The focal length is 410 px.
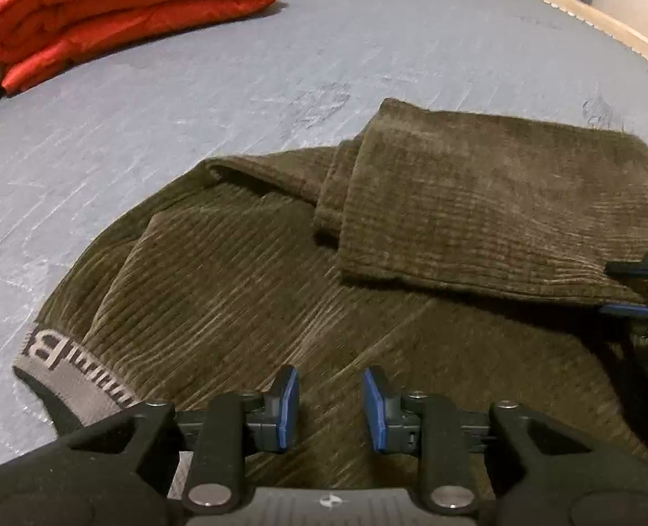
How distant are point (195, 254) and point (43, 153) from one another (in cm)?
35.0

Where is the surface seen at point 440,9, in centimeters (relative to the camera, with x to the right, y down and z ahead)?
(26.0, -58.6, 79.2)

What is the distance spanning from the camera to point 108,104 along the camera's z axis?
1.686 feet

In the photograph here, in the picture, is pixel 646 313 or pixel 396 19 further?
pixel 396 19

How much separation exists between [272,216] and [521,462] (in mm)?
276

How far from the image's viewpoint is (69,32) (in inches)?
23.13

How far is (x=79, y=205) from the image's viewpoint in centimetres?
37.2

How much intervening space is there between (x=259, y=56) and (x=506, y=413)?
633 mm

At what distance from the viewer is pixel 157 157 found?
0.417 metres

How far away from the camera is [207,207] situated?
322mm

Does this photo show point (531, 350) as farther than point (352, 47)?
No

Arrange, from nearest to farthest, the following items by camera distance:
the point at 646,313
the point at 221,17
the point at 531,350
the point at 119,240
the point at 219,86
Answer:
the point at 646,313
the point at 531,350
the point at 119,240
the point at 219,86
the point at 221,17

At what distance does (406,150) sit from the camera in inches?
12.18

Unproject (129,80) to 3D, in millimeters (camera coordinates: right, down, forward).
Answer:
(-311, -292, 561)

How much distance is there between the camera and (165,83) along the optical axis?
54.1cm

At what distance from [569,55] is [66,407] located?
95.9 centimetres

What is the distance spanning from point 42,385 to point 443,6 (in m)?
1.016

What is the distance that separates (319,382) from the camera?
8.92 inches

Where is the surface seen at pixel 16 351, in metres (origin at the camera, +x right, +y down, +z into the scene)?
(-0.252, 0.069, 0.263)

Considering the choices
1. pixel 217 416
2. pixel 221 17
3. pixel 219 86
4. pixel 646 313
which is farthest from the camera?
pixel 221 17

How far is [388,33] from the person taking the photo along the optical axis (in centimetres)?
65.8

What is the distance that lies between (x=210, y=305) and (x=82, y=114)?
0.441 m
